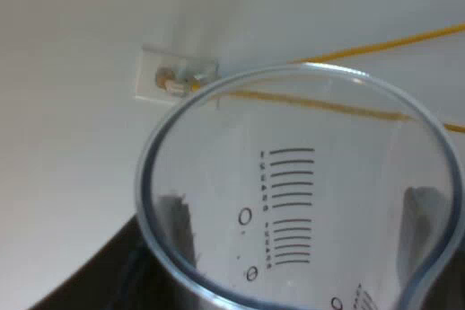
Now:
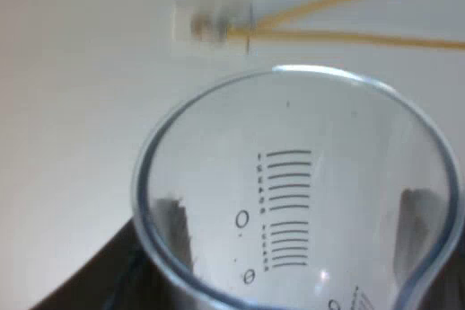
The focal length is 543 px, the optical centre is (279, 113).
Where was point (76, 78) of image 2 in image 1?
[32, 122]
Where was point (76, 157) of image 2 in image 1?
[21, 204]
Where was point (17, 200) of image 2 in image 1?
out of view
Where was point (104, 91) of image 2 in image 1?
[59, 137]
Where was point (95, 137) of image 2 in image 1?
[43, 184]
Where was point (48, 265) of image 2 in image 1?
out of view
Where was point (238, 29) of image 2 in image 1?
[202, 85]
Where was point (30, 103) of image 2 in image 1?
out of view
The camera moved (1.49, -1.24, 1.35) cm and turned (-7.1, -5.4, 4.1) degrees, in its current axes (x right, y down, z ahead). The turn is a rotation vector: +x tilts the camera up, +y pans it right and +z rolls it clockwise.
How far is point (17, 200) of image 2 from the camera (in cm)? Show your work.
Same point in image 1: out of view, so can't triangulate
Depth ≈ 85.2 cm
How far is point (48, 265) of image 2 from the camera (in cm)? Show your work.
Same point in image 1: out of view, so can't triangulate
Depth ≈ 90.3 cm
